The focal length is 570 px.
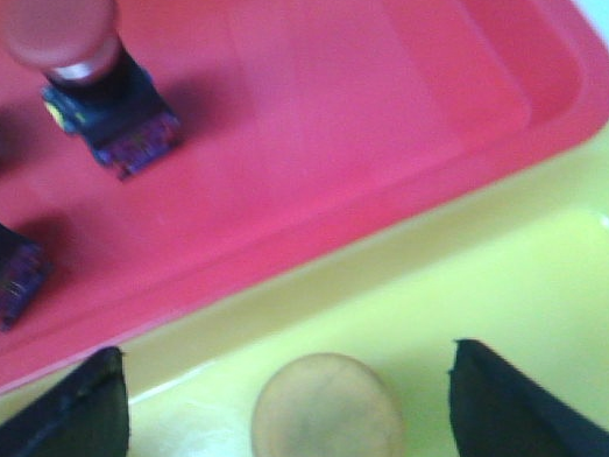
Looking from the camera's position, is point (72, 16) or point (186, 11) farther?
point (186, 11)

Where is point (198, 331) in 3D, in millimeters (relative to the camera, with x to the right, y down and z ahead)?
(-38, 37, 207)

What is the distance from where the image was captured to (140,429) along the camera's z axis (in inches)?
8.40

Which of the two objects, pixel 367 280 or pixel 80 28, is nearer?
pixel 80 28

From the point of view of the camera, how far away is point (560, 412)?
0.285 feet

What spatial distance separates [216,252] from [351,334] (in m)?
0.06

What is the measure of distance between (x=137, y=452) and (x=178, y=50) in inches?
7.06

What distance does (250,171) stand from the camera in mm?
249

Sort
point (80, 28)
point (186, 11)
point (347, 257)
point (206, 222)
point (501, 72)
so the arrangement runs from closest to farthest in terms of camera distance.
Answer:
1. point (80, 28)
2. point (347, 257)
3. point (206, 222)
4. point (501, 72)
5. point (186, 11)

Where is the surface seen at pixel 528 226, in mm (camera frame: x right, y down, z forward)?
(90, -1, 235)

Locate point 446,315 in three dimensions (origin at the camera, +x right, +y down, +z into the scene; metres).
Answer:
(0.055, 0.034, 0.224)

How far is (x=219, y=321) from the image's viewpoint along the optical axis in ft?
0.68

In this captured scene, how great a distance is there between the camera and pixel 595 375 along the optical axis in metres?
0.21

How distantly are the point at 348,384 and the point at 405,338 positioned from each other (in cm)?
8.2

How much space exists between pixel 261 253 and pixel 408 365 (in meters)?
0.07

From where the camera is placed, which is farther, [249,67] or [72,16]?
[249,67]

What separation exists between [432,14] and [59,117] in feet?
0.57

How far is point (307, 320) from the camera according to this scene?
0.737ft

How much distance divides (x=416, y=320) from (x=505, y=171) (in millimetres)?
64

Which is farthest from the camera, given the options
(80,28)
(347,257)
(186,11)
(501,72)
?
(186,11)

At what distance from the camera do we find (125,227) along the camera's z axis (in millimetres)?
241

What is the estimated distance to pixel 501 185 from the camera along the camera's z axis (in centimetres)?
21.2

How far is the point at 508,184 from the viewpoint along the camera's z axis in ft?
0.70
